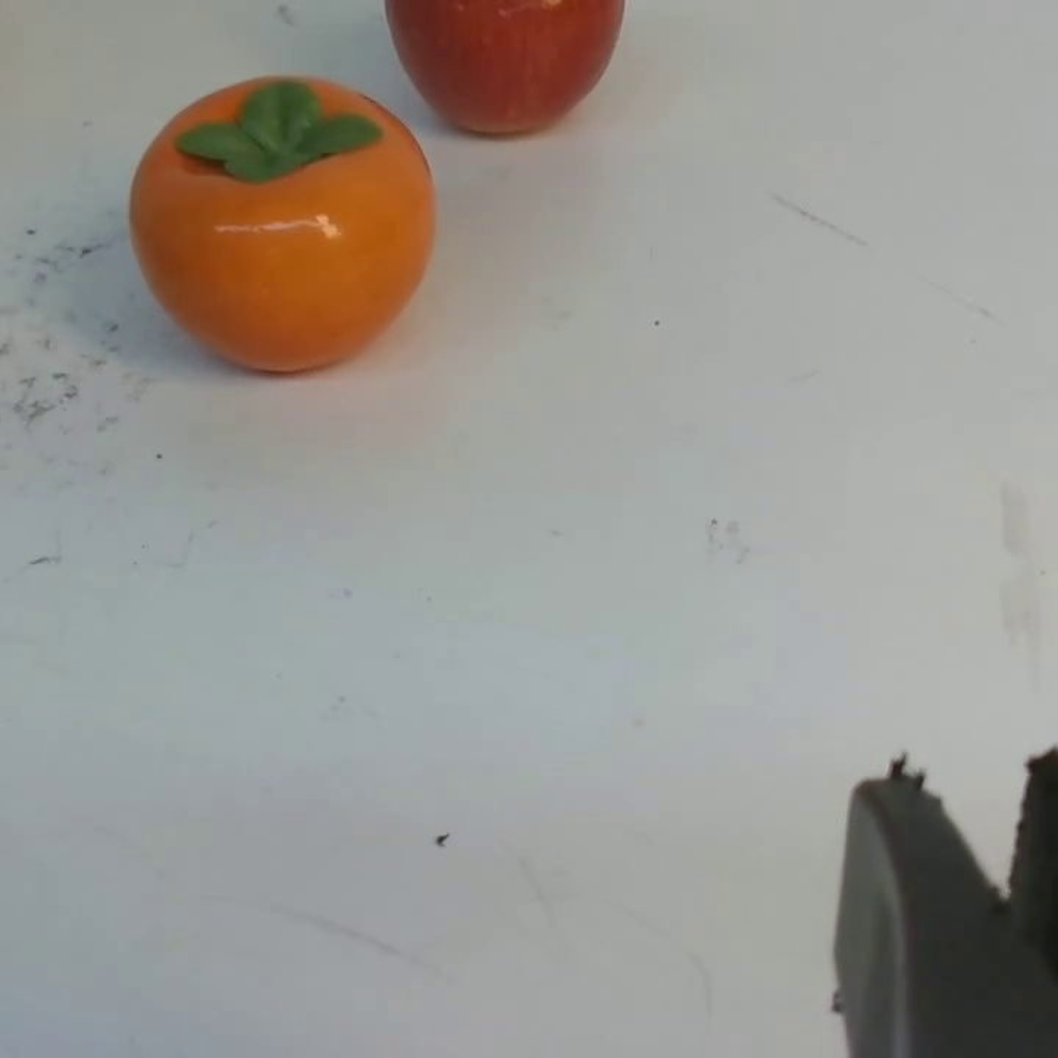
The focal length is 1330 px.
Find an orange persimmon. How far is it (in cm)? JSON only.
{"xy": [282, 193], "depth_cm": 33.0}
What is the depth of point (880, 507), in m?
0.323
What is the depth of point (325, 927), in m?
0.246
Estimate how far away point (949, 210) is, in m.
0.421
